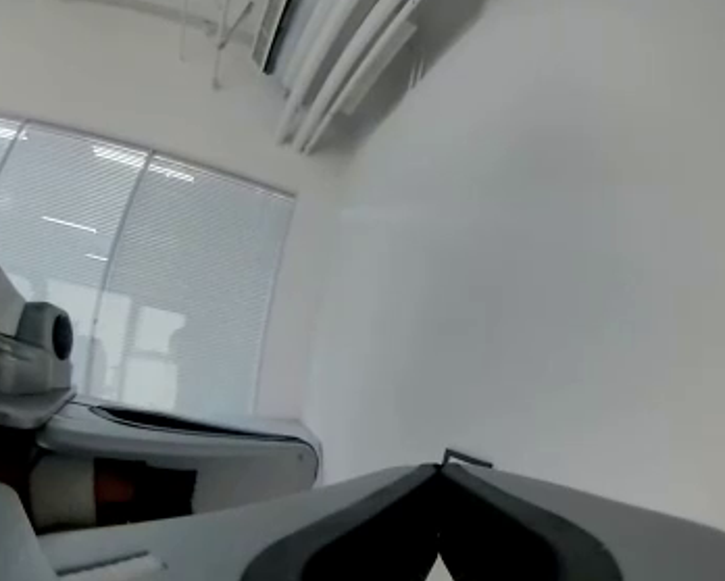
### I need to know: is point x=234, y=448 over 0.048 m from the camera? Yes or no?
Yes

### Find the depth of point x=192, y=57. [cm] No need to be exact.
226 cm

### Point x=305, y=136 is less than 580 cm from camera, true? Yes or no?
Yes

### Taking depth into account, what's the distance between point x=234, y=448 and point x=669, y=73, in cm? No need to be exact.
86 cm

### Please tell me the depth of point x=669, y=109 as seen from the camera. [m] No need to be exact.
0.38 m

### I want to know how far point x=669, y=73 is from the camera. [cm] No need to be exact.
38 cm

